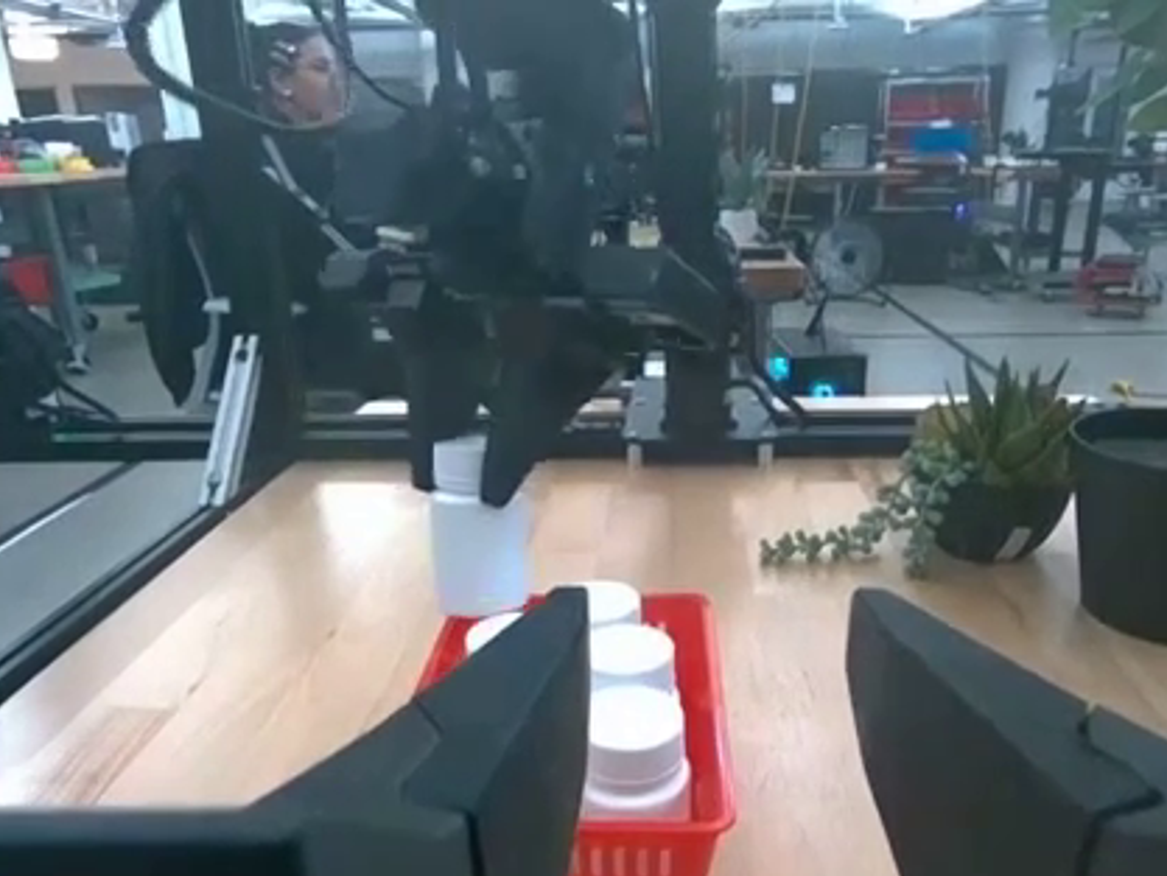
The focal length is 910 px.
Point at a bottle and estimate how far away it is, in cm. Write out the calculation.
Location: (477, 533)
Opposite edges: (432, 527), (530, 527)
Span in pixels = 530 - 432 = 98 px
True span ≈ 4.0 cm
Distance = focal length × true span / span in pixels = 910 × 4.0 / 98 = 37.1 cm
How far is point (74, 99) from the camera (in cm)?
401.6
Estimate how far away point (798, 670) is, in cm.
44.9
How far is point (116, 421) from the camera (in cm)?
78.8
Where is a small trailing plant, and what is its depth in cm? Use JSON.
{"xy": [992, 435], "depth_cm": 53.6}
